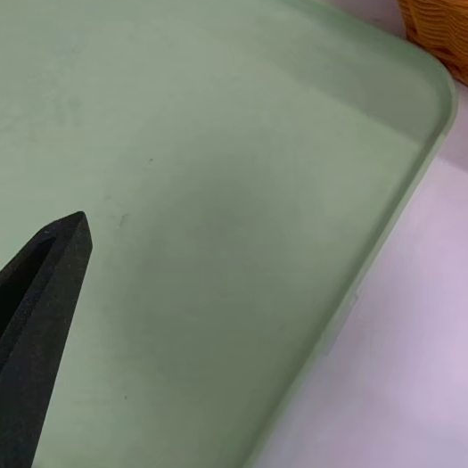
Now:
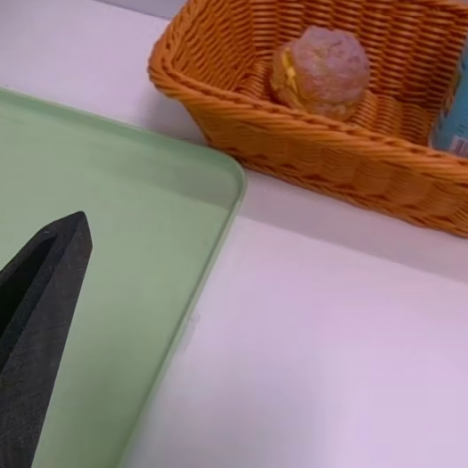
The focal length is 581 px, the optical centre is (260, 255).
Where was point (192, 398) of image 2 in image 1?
[331, 424]
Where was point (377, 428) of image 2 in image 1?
out of view
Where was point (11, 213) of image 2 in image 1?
[130, 104]
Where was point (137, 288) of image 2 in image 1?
[281, 244]
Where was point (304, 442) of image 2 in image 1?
out of view
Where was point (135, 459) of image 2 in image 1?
out of view
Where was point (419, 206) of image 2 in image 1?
out of view
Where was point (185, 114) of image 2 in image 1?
out of view
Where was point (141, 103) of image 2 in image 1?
out of view
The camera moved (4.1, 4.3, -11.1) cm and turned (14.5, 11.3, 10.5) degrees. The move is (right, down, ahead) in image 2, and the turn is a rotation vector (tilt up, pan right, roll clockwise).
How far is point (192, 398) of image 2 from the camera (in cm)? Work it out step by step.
Same point in image 1: (331, 424)
Lens distortion: small
Without the rotation = (331, 424) rotated by (-14.5, -11.3, -10.5) degrees = (265, 590)
Disparity in y = 590 - 398 = 192 px
Pixels from centre = 590 - 255 = 335 px
Depth = (focal length * move down - pixels from centre * move ahead) / disparity = (581 * 4.3 - 335 * (-11.1)) / 192 = (2498.3 - (-3718.5)) / 192 = 6216.8 / 192 = 32.4 cm
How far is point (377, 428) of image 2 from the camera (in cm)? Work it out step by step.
Same point in image 1: out of view, so can't triangulate
Depth ≈ 32.9 cm
